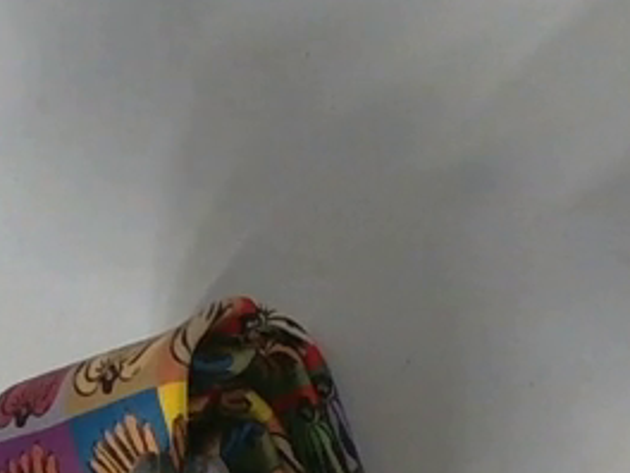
- depth of pixel 585,438
Reply in plain English.
- 14.8 centimetres or so.
- Pixel 428,373 vs pixel 101,230, which is nearer the lens? Reply in plain English.
- That's pixel 428,373.
- How far away does pixel 36,142 sit from the point where this was shot? Reply in plain English.
- 20.9 centimetres.
- Which one is farther, camera-wise: pixel 571,469 or pixel 99,91? Reply in plain English.
- It would be pixel 99,91.
